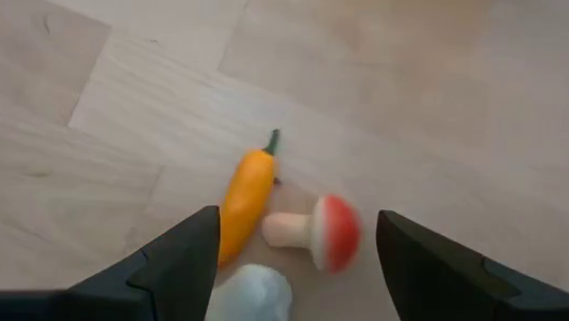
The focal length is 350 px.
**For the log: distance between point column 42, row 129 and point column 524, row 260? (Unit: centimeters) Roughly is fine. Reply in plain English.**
The Euclidean distance from point column 42, row 129 to point column 524, row 260 measures 21 cm.

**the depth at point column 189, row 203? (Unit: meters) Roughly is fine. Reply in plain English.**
The distance between the lens and point column 189, row 203 is 0.14 m.

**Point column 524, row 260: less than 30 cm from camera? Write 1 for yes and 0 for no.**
1

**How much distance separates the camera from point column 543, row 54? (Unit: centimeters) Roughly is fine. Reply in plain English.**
Point column 543, row 54 is at a depth of 15 cm.

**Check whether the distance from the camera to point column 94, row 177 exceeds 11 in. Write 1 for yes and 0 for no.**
0

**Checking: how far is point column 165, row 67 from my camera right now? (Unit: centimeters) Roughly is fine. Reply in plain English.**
Measured from the camera, point column 165, row 67 is 15 cm away.

